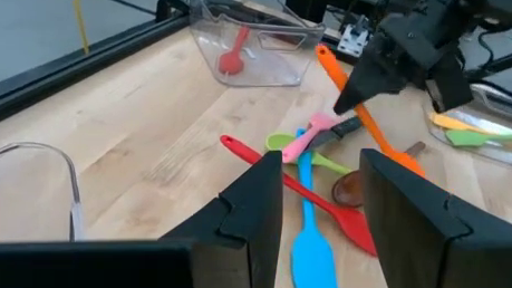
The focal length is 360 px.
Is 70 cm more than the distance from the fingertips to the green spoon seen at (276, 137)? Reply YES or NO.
YES
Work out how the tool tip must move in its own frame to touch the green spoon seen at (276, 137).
left by 2.2 cm, down by 14.0 cm, forward by 30.2 cm
